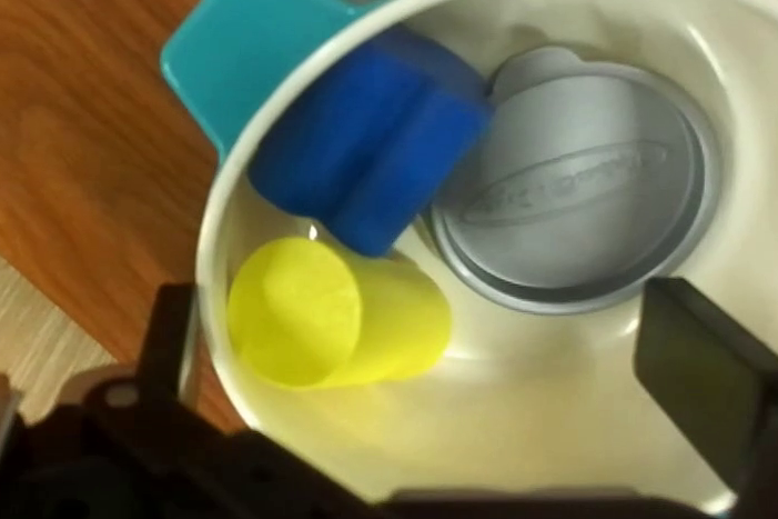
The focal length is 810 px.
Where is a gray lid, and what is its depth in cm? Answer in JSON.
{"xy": [574, 203], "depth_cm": 19.6}
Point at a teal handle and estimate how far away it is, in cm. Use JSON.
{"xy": [273, 9], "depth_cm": 13.6}
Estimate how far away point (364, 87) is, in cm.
14.7
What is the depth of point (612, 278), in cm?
20.2
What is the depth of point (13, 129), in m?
0.214
